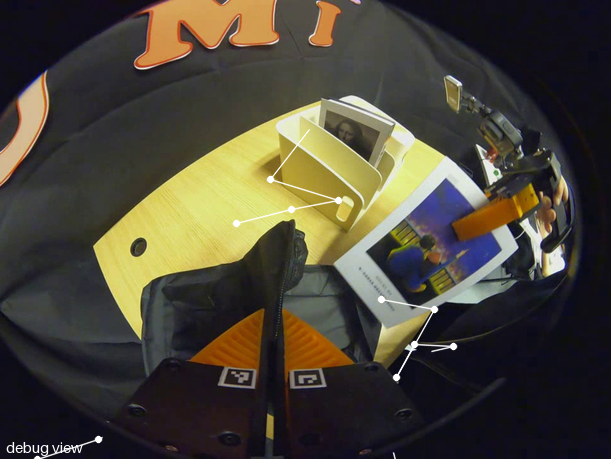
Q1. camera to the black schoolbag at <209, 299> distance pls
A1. 13.1 inches.

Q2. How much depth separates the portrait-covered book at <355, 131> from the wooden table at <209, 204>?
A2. 3.7 inches.

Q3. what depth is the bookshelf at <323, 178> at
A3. 15.7 inches.

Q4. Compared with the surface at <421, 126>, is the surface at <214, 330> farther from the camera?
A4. No.

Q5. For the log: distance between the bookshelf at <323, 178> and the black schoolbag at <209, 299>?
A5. 13.8 inches.

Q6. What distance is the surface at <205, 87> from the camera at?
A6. 13.5 inches.

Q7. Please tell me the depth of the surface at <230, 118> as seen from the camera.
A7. 20.4 inches.

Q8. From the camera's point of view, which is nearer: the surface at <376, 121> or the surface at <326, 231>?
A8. The surface at <376, 121>.

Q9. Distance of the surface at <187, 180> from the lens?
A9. 20.4 inches.

